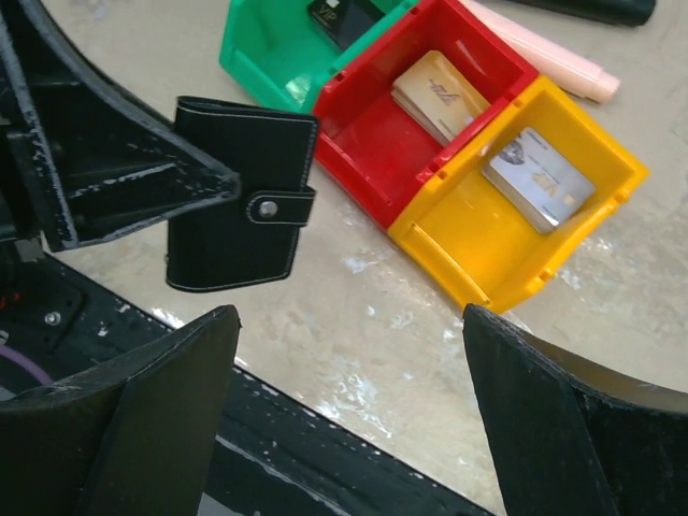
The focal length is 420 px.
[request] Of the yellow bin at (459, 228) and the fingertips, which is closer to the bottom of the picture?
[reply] the fingertips
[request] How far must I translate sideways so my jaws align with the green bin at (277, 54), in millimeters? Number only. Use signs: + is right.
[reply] -78
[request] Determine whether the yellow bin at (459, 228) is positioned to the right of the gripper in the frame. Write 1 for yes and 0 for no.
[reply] 1
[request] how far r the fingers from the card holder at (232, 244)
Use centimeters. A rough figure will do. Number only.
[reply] 11
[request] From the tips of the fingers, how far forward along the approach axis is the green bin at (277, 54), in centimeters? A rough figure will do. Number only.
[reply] 37
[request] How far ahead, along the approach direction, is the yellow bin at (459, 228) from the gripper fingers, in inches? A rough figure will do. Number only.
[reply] 8
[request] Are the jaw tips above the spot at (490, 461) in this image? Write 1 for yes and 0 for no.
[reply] 1
